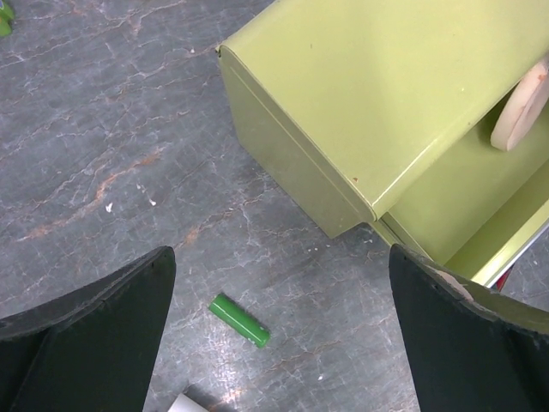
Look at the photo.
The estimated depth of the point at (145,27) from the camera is 446 millimetres.
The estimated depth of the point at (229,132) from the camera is 424 millimetres.
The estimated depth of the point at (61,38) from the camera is 443 millimetres.
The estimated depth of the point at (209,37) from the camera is 445 millimetres.
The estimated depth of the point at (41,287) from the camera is 394 millimetres.
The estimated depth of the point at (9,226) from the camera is 405 millimetres.
